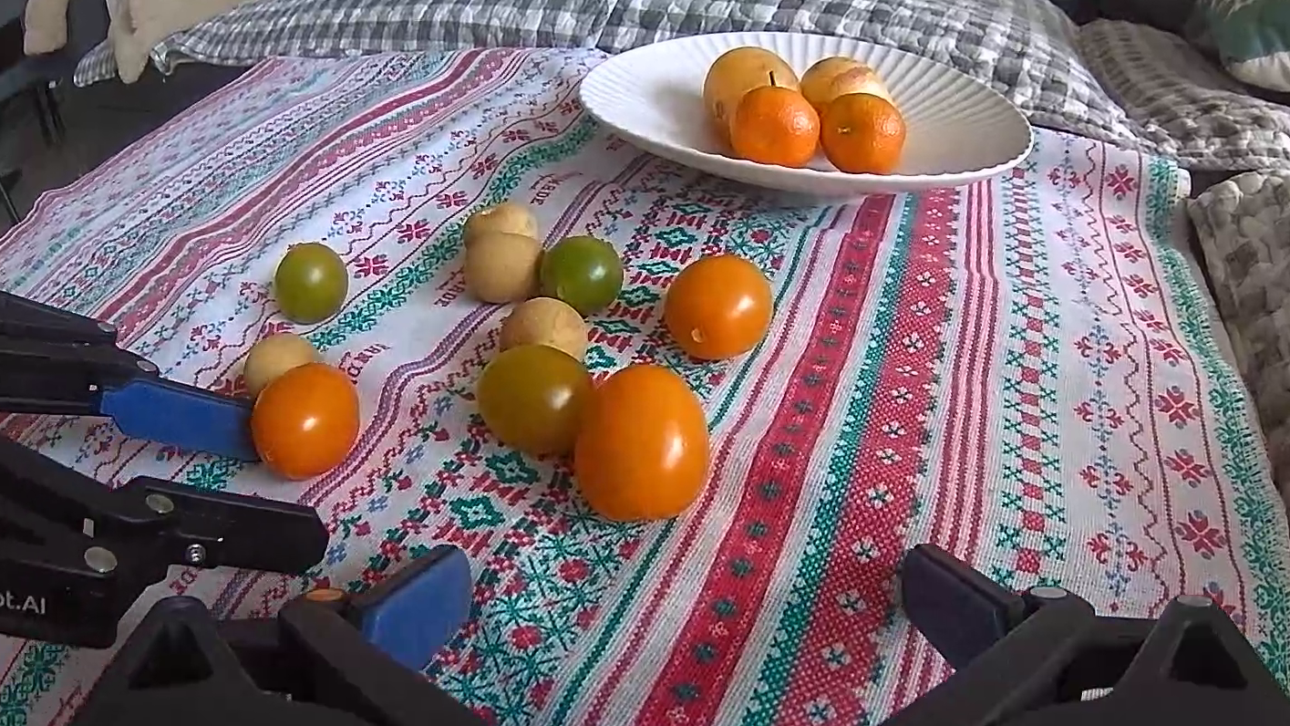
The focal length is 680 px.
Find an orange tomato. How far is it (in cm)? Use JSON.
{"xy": [644, 454], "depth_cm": 14.9}
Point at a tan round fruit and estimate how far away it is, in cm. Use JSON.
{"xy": [537, 323], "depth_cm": 19.1}
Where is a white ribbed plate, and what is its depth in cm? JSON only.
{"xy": [963, 133], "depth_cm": 28.8}
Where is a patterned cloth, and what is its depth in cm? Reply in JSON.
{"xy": [998, 372], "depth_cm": 20.4}
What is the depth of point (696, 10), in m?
0.41
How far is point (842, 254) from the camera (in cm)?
23.8
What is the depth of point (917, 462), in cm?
17.2
